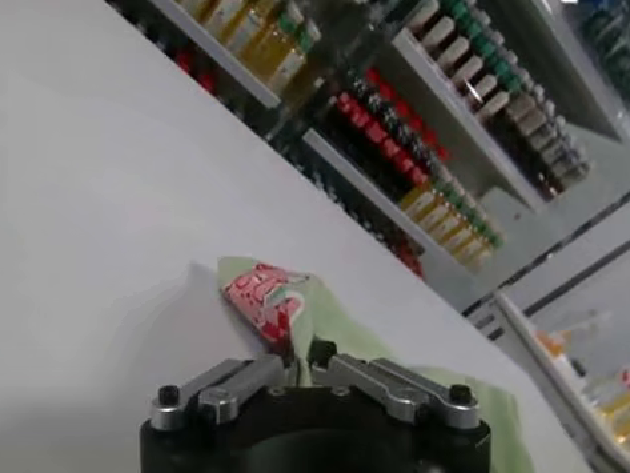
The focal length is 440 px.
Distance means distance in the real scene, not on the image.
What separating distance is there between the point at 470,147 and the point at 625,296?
1.739m

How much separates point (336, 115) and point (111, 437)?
1.236m

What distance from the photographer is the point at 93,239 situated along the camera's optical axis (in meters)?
0.225

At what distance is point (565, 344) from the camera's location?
4.763 ft

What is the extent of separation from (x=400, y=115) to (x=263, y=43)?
0.463 m

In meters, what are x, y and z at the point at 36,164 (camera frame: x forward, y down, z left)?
(0.227, -0.040, 0.153)

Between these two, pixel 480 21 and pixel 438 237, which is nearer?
pixel 480 21

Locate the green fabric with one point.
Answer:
[316,308]

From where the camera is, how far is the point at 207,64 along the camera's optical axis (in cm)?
133.6

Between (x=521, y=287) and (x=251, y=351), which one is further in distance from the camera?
(x=521, y=287)

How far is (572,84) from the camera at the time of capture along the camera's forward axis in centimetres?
154.0

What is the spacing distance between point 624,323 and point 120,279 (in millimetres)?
3378

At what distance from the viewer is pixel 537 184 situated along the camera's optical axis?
62.96 inches

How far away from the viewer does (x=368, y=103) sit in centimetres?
131.2

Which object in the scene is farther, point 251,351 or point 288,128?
point 288,128

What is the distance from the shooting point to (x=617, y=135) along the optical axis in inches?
61.60

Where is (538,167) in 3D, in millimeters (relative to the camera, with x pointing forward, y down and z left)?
(1549, -235, -755)

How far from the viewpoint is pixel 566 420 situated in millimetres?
1162
